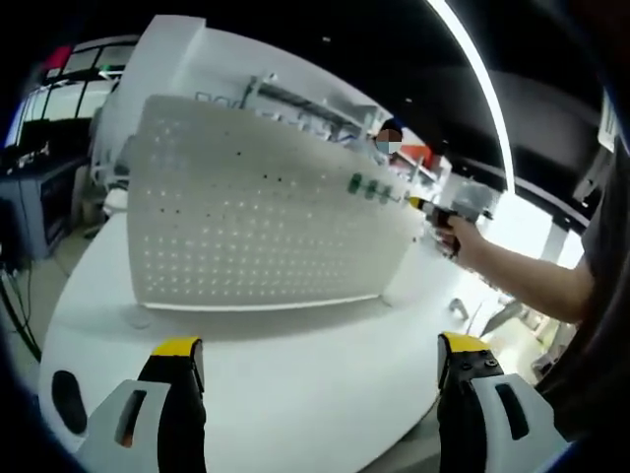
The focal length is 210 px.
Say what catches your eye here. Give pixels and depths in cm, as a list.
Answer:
- white table [296, 395]: 27.1 cm
- white pegboard mounting plate [246, 236]: 34.5 cm

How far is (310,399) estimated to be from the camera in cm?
27.1

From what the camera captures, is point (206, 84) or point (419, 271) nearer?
point (419, 271)

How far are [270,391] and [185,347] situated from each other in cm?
26.1

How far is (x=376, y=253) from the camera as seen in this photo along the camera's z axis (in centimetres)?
55.2

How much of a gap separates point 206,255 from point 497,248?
1.640 ft

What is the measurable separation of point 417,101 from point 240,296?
3.580m

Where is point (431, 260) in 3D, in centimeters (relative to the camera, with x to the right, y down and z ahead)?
(87.0, 15.1, 143.5)

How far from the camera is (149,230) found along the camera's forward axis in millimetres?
249

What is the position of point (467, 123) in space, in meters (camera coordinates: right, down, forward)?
(2.468, -1.941, 2.399)

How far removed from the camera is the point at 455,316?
698 millimetres

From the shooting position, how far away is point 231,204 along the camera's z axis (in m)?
0.306

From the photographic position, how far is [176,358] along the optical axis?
6.8 centimetres

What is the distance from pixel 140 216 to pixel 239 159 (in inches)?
7.18

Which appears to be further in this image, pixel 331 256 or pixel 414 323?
pixel 414 323

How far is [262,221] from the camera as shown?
0.347m

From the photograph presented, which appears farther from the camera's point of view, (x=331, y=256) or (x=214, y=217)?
(x=331, y=256)

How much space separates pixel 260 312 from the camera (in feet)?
1.401
